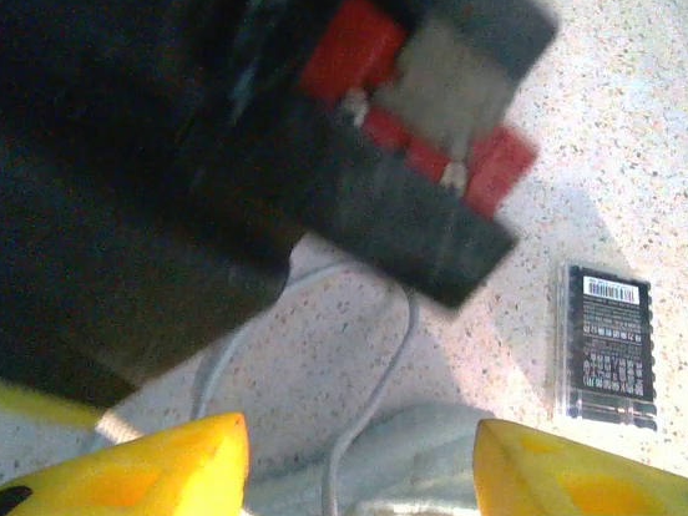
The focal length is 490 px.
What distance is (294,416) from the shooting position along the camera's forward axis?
0.741 feet

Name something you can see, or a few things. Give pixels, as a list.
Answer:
- thin lace (385, 378)

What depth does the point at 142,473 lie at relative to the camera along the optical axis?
0.071 meters

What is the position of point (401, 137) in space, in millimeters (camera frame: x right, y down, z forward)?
(4, -9, 35)

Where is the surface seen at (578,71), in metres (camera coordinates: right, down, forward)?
(0.160, -0.127, 0.326)

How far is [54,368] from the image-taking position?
0.210 ft

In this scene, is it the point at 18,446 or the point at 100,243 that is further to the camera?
the point at 18,446

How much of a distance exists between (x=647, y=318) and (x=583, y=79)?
167 mm

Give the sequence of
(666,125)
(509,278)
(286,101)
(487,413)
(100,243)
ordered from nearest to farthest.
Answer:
(286,101) → (100,243) → (487,413) → (509,278) → (666,125)

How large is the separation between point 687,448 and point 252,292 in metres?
0.292

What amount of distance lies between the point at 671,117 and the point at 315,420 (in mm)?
311

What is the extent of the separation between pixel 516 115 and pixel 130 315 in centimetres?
29.5

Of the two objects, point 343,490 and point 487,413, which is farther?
point 487,413

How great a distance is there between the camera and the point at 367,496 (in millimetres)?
212

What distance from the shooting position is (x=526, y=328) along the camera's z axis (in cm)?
26.0

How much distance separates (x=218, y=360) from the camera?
228mm

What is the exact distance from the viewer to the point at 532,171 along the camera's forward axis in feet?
0.957

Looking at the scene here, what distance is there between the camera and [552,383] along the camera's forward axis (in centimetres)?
25.3
